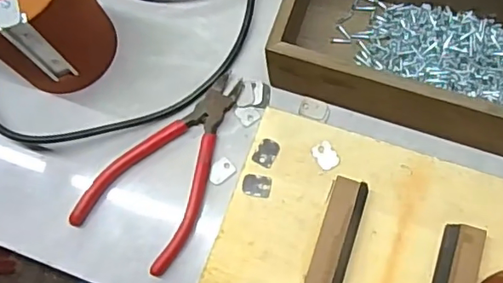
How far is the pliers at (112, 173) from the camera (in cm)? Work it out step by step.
Edges: (70, 224), (243, 83)
Physical size parallel to the image plane ≈ 16.1 cm
Size in the image = √((243 - 70)² + (224 - 83)²) = 223 px
Focal length ≈ 540 px
Distance = focal length × physical size / size in the image = 540 × 16.1 / 223 = 39.0 cm
